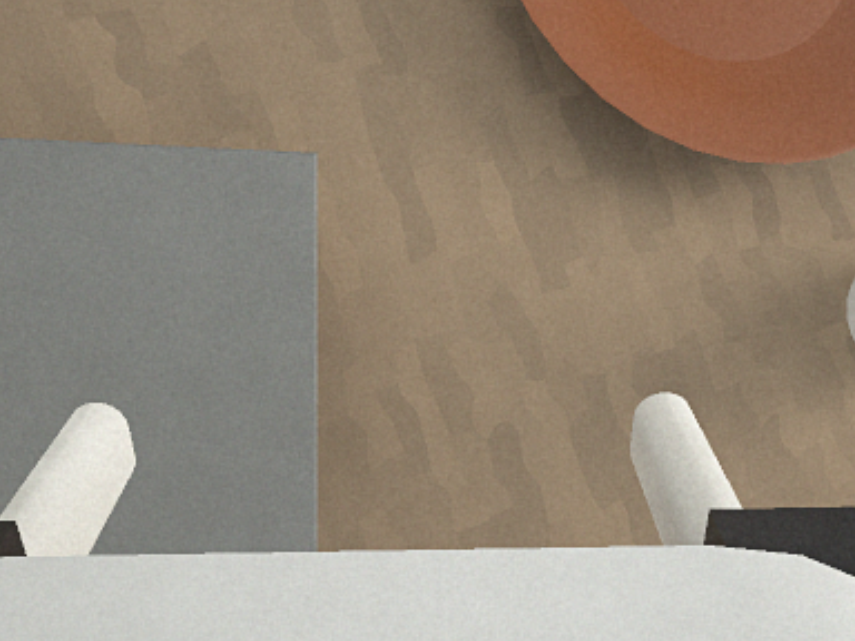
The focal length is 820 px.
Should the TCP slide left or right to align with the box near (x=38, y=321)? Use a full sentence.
With respect to the fingers, the box near (x=38, y=321) is located on the left.
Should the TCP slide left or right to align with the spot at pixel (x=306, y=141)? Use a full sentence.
With respect to the fingers, the spot at pixel (x=306, y=141) is located on the left.
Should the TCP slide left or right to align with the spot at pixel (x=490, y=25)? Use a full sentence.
With respect to the fingers, the spot at pixel (x=490, y=25) is located on the right.
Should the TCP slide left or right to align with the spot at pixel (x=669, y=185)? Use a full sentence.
With respect to the fingers, the spot at pixel (x=669, y=185) is located on the right.
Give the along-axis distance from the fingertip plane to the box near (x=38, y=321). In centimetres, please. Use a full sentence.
The fingertips would come level with the box near (x=38, y=321) after a forward move of 4.8 centimetres.
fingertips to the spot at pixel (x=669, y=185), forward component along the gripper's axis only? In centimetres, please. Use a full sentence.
The forward distance from the fingertips along the gripper's pointing direction to the spot at pixel (x=669, y=185) is 16.9 centimetres.
